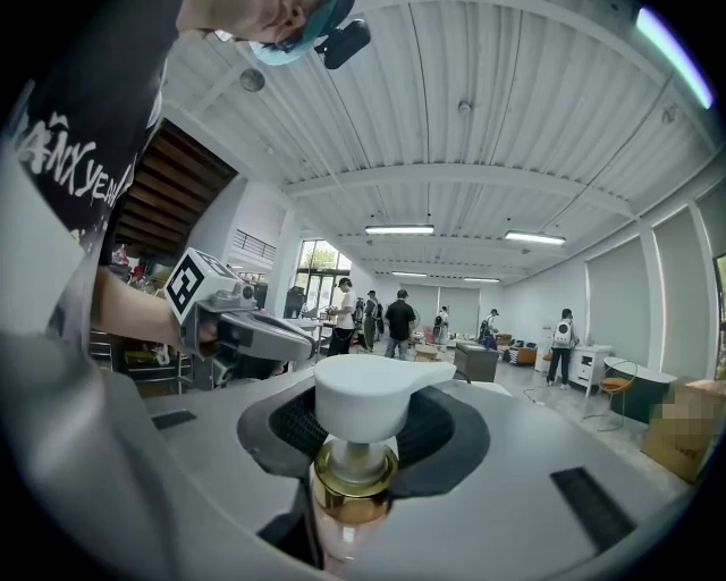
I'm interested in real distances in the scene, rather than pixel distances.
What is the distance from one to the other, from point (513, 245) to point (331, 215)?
13.269 ft

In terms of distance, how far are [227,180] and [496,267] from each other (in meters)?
7.135

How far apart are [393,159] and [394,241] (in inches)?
86.56

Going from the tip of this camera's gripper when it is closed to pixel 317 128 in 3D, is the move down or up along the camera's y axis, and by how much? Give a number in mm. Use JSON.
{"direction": "up", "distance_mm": 1816}

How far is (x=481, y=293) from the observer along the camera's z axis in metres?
5.445

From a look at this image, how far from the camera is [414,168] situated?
185.8cm

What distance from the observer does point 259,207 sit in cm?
776.3

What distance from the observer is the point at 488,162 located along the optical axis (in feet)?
5.020

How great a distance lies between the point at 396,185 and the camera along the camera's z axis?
2.323 m

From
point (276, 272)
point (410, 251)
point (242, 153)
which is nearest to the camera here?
point (242, 153)

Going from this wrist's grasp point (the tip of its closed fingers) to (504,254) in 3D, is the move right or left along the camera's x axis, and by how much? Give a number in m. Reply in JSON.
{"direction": "right", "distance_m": 3.820}

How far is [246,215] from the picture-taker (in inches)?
292.25

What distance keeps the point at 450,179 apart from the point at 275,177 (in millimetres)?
2457

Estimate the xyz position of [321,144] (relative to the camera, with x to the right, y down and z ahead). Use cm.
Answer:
(-51.7, -172.9, 172.5)

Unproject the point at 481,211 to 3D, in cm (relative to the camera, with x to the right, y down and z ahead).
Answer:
(201.9, -126.9, 247.1)

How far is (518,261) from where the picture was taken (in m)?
4.033

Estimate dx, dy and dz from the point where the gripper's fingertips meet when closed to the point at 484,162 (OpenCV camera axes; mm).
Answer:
(1474, -1541, 1447)

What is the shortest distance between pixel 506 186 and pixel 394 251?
342.1cm

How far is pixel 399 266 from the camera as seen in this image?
5583 millimetres

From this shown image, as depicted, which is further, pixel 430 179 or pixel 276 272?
pixel 276 272

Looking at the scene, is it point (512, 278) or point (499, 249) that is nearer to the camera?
point (499, 249)

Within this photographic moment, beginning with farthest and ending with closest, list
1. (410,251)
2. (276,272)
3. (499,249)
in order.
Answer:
(410,251), (499,249), (276,272)

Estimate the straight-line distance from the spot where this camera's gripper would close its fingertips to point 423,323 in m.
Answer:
5.937

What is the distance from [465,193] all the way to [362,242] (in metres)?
2.607

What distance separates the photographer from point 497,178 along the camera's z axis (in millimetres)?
1527

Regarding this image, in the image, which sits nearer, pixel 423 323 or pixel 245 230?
pixel 423 323

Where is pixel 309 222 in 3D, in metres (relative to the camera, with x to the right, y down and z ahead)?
(-1.079, -1.238, 3.194)
